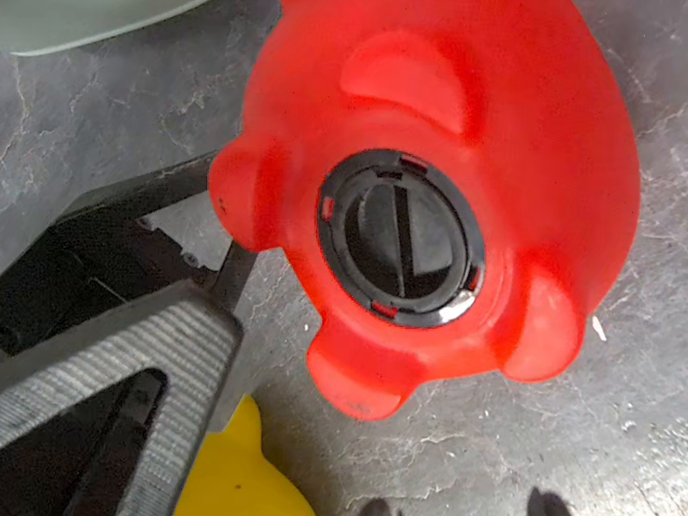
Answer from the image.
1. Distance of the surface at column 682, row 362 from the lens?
about 19.6 cm
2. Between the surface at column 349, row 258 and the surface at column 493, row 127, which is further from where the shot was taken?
the surface at column 349, row 258
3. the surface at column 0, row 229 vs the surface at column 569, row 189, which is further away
the surface at column 0, row 229
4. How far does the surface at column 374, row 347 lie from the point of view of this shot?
about 15.9 cm
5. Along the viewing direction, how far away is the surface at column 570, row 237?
about 12.5 cm
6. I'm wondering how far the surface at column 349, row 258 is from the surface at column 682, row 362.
about 12.6 cm
